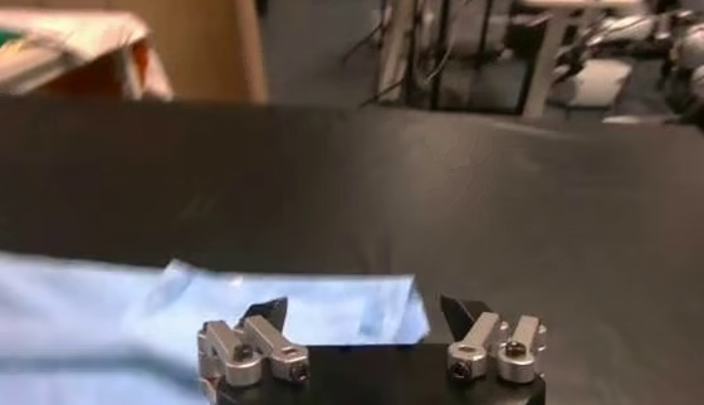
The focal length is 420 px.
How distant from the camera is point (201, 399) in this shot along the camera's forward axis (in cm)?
25.4

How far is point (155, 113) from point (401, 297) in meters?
0.473

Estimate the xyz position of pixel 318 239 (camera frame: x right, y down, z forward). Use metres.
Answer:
(-0.031, 0.035, 0.385)

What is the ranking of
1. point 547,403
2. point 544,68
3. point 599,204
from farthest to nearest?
point 544,68, point 599,204, point 547,403

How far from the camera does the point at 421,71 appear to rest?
7.516ft

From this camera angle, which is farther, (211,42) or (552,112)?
(552,112)

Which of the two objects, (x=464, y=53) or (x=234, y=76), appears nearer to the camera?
(x=234, y=76)

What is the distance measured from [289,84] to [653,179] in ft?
8.997

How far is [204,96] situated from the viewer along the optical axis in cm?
198.9

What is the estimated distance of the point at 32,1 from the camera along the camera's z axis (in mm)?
1861

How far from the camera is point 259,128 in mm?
559

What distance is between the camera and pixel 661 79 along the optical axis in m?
2.979

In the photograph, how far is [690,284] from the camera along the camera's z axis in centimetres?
34.3

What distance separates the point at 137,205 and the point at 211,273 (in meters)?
0.141

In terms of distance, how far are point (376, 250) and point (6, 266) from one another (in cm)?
31.7

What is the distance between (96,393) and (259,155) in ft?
1.018

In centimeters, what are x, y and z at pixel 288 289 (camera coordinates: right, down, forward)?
(-5.1, 7.0, 33.0)

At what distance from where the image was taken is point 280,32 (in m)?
4.013

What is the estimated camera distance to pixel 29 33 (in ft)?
2.929

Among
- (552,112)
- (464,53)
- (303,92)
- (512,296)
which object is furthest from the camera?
(464,53)

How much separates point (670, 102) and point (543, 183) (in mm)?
2963

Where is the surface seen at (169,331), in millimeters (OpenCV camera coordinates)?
(-133, 93, 295)
